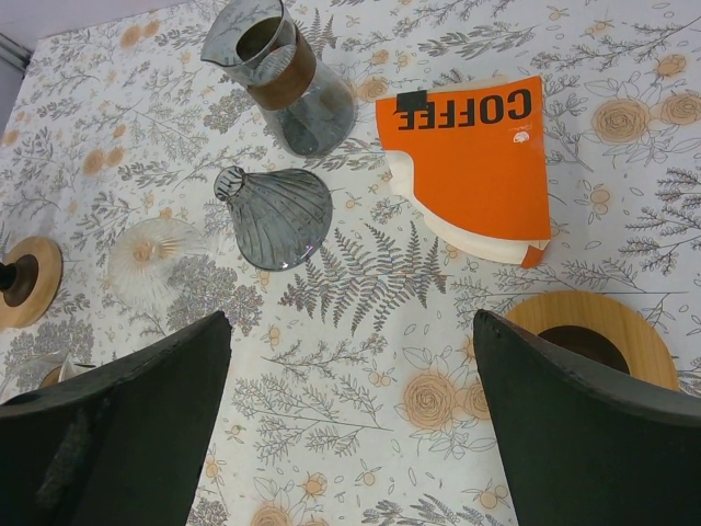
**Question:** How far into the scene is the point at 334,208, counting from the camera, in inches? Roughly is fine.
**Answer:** I'd estimate 16in.

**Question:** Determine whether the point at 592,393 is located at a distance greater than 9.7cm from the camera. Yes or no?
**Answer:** No

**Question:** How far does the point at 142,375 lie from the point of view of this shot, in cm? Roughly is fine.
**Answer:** I'd estimate 9cm.

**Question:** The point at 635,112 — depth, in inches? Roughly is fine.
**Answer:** Roughly 13in.

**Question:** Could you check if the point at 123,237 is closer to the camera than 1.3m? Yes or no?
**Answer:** Yes

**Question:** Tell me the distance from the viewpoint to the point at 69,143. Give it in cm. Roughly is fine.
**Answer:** Maybe 61cm.

